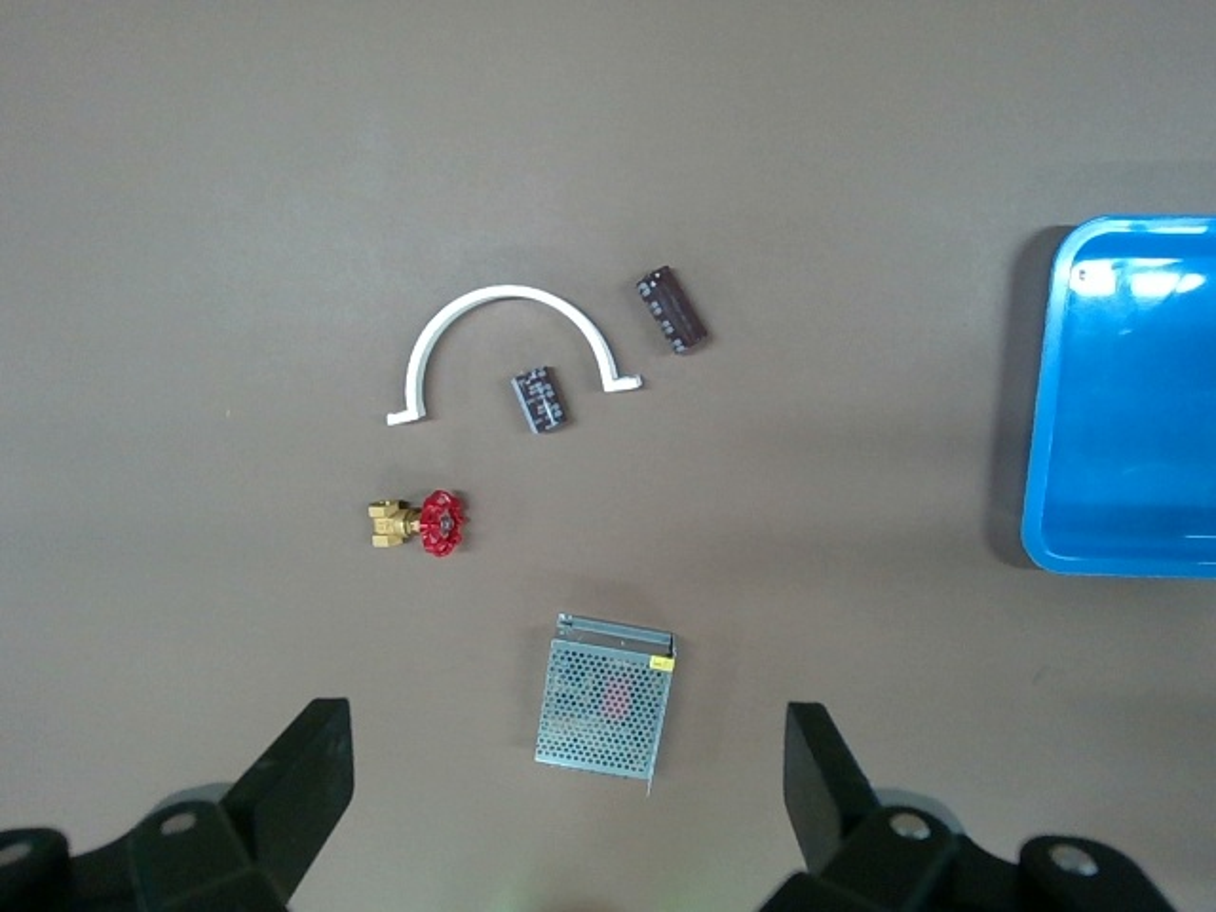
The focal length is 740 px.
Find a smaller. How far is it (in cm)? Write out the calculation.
Location: (660, 289)
Opposite edges: (650, 272), (694, 346)
Apparent size = sqrt((694 - 650)^2 + (346 - 272)^2) = 86 px
Physical size: about 6.3 cm
Distance from the camera = focal length * physical size / apparent size = 740 * 6.3 / 86 = 54.2 cm
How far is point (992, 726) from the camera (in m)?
0.615
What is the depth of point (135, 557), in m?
0.629
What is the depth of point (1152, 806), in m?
0.619
